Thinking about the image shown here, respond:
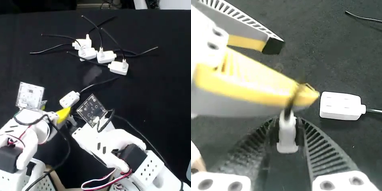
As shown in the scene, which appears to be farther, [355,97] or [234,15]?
[355,97]

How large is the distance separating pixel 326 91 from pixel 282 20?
158 millimetres

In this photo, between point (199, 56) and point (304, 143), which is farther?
point (304, 143)

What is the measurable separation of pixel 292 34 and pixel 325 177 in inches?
10.38

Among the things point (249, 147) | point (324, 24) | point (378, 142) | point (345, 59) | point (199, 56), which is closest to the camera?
point (199, 56)

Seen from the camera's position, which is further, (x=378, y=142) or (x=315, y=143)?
(x=378, y=142)

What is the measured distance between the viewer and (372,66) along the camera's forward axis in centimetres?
25.9

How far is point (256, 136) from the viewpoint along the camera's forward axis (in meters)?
0.11

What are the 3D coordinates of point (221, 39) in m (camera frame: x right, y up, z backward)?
(-0.028, 0.024, -0.082)

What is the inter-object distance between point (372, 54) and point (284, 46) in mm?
136

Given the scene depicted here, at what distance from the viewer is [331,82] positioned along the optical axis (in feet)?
0.83

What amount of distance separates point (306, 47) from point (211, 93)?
0.23 metres

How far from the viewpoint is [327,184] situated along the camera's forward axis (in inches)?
2.98

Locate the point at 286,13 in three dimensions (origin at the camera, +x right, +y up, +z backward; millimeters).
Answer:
(1, 148, -329)

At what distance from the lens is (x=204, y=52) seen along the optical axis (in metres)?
0.07

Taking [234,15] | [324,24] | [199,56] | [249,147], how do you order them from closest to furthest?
[199,56]
[249,147]
[234,15]
[324,24]

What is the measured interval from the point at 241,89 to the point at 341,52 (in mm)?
232

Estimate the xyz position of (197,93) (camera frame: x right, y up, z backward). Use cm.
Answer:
(-3.6, 0.1, -7.7)

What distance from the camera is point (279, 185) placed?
0.664 feet

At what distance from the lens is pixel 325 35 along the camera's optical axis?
0.29 meters

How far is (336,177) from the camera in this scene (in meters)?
0.08

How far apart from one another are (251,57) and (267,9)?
4.44 inches

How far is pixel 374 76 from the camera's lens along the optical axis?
252 mm
